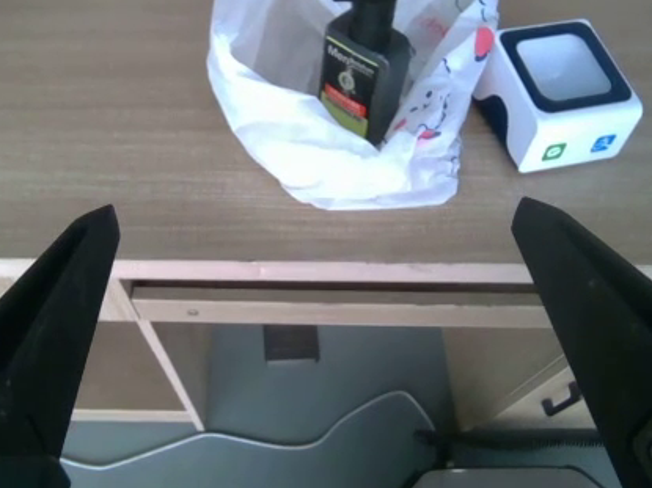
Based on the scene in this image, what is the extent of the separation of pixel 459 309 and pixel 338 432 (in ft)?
2.012

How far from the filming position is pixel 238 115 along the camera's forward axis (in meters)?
0.400

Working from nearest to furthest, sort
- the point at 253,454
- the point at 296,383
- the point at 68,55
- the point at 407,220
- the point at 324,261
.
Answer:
the point at 324,261 < the point at 407,220 < the point at 68,55 < the point at 253,454 < the point at 296,383

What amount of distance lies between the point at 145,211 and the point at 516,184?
31.0 centimetres

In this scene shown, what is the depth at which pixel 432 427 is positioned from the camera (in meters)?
1.048

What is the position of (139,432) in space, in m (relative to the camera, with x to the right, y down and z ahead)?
(-0.368, 0.374, 0.980)

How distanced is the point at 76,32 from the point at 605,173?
532 mm

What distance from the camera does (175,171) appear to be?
425mm

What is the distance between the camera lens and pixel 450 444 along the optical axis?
1028mm

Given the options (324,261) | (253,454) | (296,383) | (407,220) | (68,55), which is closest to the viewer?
(324,261)

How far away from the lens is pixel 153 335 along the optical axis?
1.901 feet

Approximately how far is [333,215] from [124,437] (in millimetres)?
795

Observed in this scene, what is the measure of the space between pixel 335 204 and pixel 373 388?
750mm

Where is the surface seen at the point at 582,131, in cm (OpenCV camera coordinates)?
(20.3, -9.0, 43.5)

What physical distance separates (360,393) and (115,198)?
2.583ft

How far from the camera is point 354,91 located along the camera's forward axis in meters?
0.412

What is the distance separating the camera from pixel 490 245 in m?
0.416

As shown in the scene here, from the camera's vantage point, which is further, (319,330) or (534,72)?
(319,330)

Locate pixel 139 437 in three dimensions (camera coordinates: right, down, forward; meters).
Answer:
(-0.366, 0.382, 0.975)

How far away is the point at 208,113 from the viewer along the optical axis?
46.6cm

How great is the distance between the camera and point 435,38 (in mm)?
502

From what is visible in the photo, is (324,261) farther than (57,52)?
No

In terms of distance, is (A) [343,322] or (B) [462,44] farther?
(A) [343,322]
